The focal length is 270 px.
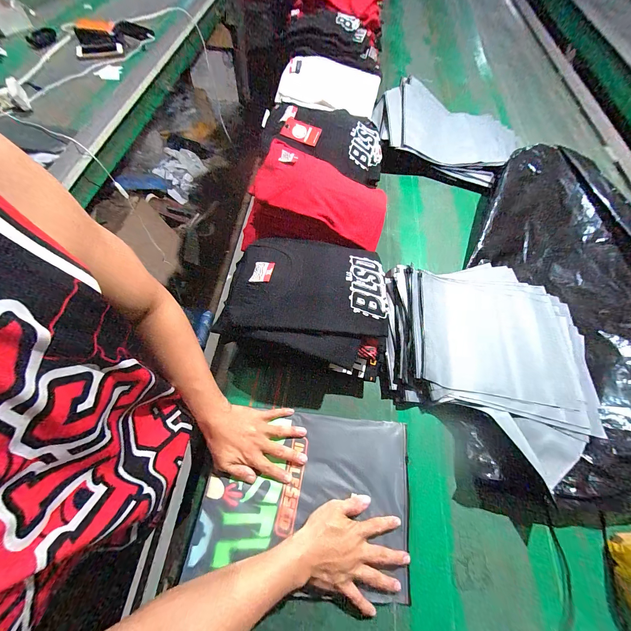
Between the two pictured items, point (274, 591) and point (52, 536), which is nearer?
point (52, 536)

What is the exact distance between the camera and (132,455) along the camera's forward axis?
340 mm

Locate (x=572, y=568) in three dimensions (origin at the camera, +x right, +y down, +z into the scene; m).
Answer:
(0.432, 0.425, 0.452)

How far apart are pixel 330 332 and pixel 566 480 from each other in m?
0.510

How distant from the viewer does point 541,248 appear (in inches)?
30.37

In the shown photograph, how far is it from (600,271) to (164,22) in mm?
2158

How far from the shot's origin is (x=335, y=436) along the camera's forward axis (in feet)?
1.626

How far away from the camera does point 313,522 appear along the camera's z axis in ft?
1.343

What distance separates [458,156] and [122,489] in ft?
4.835

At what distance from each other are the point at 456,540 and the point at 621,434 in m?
0.405

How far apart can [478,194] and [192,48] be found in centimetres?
234.4

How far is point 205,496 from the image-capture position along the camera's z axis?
1.442 feet

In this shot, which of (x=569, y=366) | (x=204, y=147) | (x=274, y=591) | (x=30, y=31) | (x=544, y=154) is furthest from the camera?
(x=204, y=147)

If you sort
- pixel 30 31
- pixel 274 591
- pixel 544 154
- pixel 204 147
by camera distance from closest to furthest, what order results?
pixel 274 591
pixel 544 154
pixel 30 31
pixel 204 147

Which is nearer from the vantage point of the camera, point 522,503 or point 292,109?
point 522,503

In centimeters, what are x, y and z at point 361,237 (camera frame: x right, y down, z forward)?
(10.0, -17.0, 58.6)

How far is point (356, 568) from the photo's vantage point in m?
0.397

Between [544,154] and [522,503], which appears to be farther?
[544,154]

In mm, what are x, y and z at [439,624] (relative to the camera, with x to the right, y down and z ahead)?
(188, 467, 406)

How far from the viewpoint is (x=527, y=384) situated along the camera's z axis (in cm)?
57.1

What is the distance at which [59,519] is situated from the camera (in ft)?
0.729

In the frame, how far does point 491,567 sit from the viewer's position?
0.441 meters

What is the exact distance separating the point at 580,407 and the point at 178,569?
78.9cm
